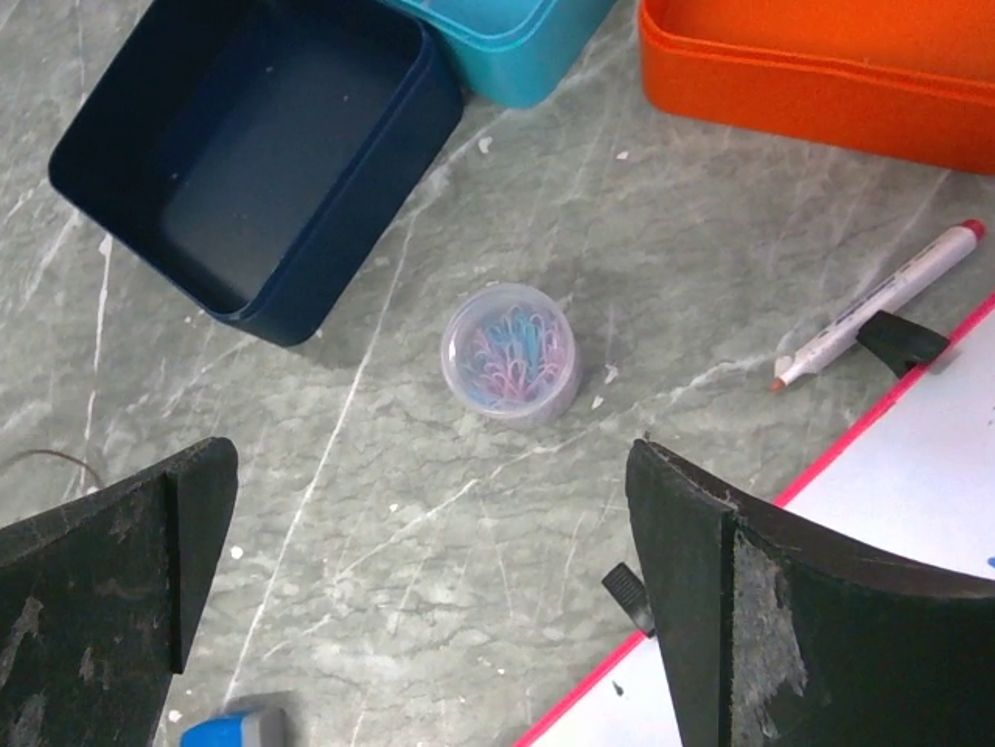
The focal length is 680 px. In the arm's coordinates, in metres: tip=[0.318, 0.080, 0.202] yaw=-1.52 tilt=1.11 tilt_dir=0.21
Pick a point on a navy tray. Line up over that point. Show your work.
Navy tray: pixel (252, 140)
Spot straight below the gripper: (563, 491)
Gap right in the picture ~ -0.187 m
Gap up in the picture ~ 0.219 m
Picture right, in the arm's axes = (cos(yaw), sin(yaw)) = (cos(-1.52), sin(-1.52)) = (0.051, -0.999)
Picture up, in the arm's axes = (-sin(yaw), cos(yaw)) = (0.999, 0.051)
Move = gap right * picture right + gap up * picture up = -0.187 * (0.051, -0.999) + 0.219 * (0.999, 0.051) = (0.209, 0.198) m
New position = tip + move = (0.318, 0.080) + (0.209, 0.198) = (0.527, 0.278) m
Length of the move = sqrt(0.209**2 + 0.198**2) = 0.288 m
Lined up already (within 0.02 m)? 0.288 >= 0.02, so no
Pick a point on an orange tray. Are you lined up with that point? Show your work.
Orange tray: pixel (958, 84)
Spot straight below the gripper: (563, 491)
Gap right in the picture ~ 0.168 m
Gap up in the picture ~ 0.152 m
Picture right, in the arm's axes = (cos(yaw), sin(yaw)) = (cos(-1.52), sin(-1.52)) = (0.051, -0.999)
Picture up, in the arm's axes = (-sin(yaw), cos(yaw)) = (0.999, 0.051)
Move = gap right * picture right + gap up * picture up = 0.168 * (0.051, -0.999) + 0.152 * (0.999, 0.051) = (0.160, -0.160) m
New position = tip + move = (0.318, 0.080) + (0.160, -0.160) = (0.478, -0.080) m
Length of the move = sqrt(0.160**2 + (-0.160)**2) = 0.226 m
Lined up (within 0.02 m)? 0.226 >= 0.02, so no
